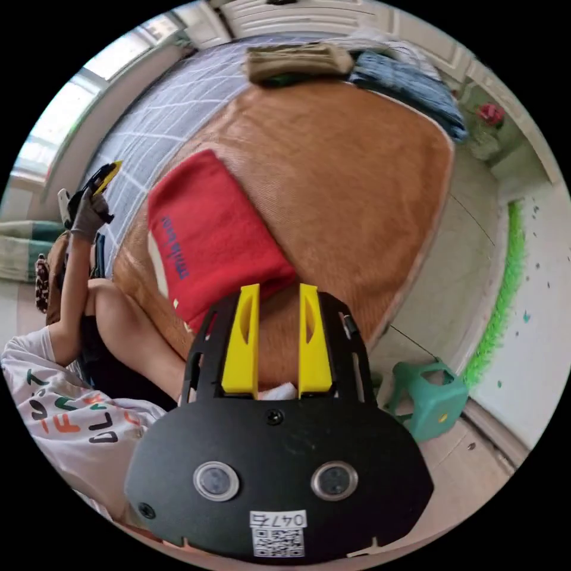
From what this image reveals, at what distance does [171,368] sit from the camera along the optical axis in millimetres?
275

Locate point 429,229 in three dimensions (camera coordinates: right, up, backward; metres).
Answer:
(0.264, 0.116, -0.233)

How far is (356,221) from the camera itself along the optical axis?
0.250 m

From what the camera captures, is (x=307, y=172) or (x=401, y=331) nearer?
(x=307, y=172)

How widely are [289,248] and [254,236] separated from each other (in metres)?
0.059

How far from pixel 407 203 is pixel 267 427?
0.362 metres

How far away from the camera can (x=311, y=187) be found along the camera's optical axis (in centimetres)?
26.0

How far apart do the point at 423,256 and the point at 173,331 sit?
0.520 meters

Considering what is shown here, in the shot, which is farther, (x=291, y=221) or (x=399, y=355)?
(x=399, y=355)

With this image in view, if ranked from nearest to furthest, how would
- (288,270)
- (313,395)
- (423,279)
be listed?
(313,395) → (288,270) → (423,279)

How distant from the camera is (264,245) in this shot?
0.245 m

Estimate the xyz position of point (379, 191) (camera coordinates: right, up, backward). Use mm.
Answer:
(164, 180, -243)

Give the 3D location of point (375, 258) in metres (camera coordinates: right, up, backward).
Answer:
(0.142, 0.054, -0.247)

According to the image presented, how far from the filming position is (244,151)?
0.279m

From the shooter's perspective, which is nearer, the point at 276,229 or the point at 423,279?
the point at 276,229

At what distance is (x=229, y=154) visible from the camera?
0.284m

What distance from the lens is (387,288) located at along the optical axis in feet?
0.815

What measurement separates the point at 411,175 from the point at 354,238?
0.667ft

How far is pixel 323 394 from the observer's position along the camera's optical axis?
0.197 ft

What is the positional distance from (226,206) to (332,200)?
0.585ft

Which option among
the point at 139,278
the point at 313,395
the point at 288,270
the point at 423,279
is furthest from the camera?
the point at 423,279

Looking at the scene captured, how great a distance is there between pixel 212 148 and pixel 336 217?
0.352m

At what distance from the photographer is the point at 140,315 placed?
12.37 inches
